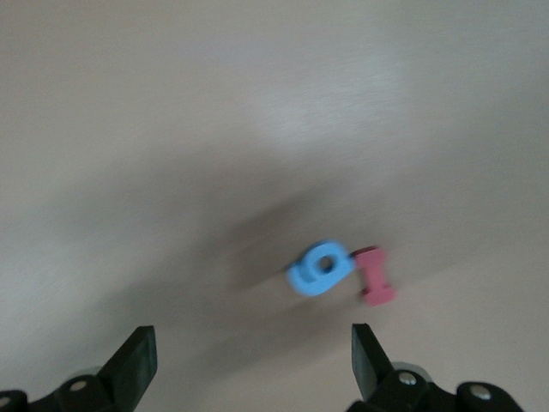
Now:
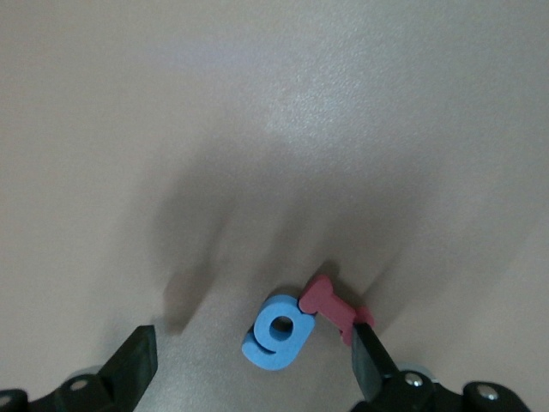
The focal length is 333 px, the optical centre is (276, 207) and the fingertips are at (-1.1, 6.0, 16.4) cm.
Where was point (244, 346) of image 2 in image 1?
[289, 271]
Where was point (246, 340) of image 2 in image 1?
[292, 267]
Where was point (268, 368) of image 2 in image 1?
[304, 293]
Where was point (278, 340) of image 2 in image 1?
[319, 273]
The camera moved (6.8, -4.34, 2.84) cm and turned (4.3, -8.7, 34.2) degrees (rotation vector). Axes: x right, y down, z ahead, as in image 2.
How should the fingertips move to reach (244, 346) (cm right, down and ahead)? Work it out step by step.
Match in image 1: (289, 271)
Lens distortion: small
Without the rotation = (289, 271) rotated by (-4.3, 8.7, -34.2) degrees = (381, 264)
Disparity in x = 381 - 244 = 137 px
Pixels from centre = 381 - 276 = 105 px
Depth = (focal length * move right - pixels from centre * move ahead) / disparity = (333 * 6.8 - 105 * 2.84) / 137 = (2264.4 - 298.2) / 137 = 1966.2 / 137 = 14.4 cm
Right of the camera = (x - centre x) * depth / focal length = (244 - 276) * 14.4 / 333 = -1.4 cm
Down from the camera = (y - centre y) * depth / focal length = (346 - 207) * 14.4 / 333 = 6.0 cm
From the fingertips = (right, down, depth) - fingertips = (-1.4, 6.0, 14.4) - (-1.1, 6.0, 16.4) = (-0.3, 0.0, -2.0) cm
Between the fingers? yes
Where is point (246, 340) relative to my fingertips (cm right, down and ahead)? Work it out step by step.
Match in image 1: (292, 267)
Lens distortion: small
Without the rotation = (292, 267) rotated by (-4.3, 8.7, -34.2) degrees = (381, 258)
Disparity in x = 381 - 246 = 135 px
Pixels from centre = 381 - 276 = 105 px
Depth = (focal length * move right - pixels from centre * move ahead) / disparity = (333 * 6.8 - 105 * 2.84) / 135 = (2264.4 - 298.2) / 135 = 1966.2 / 135 = 14.6 cm
Right of the camera = (x - centre x) * depth / focal length = (246 - 276) * 14.6 / 333 = -1.3 cm
Down from the camera = (y - centre y) * depth / focal length = (340 - 207) * 14.6 / 333 = 5.8 cm
From the fingertips = (right, down, depth) - fingertips = (-1.3, 5.8, 14.6) - (-1.1, 6.0, 16.4) = (-0.2, -0.2, -1.8) cm
Between the fingers? yes
